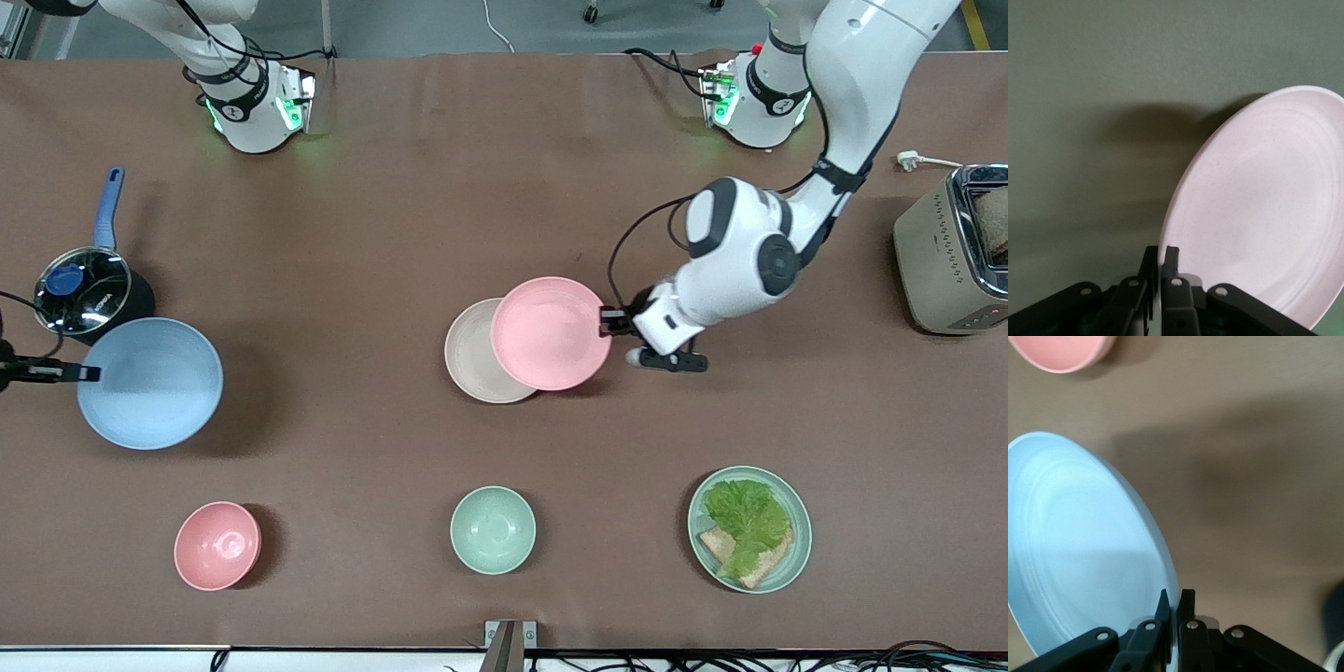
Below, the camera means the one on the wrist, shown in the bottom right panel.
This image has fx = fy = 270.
Depth reading at the pink bowl at <1061, 350>? Roughly is fine.
approx. 33 centimeters
how far the pink bowl at <1061, 350> from the blue plate at <1069, 554>
Roughly is fine.
approx. 25 centimeters
distance from the spot at <1074, 660> to the spot at <1258, 560>? Roughly is fine.
approx. 29 centimeters
How much more depth does the spot at <1226, 467> have than the spot at <1318, 452>? Roughly is fine.
approx. 4 centimeters
From this vantage point, how far off is the blue plate at <1069, 554>? Roughly is fine.
approx. 22 centimeters
Camera distance of the spot at <1135, 463>? Roughly is fine.
approx. 36 centimeters
Where along the depth axis is the spot at <1186, 600>, counting from the camera? Roughly is fine.
approx. 14 centimeters
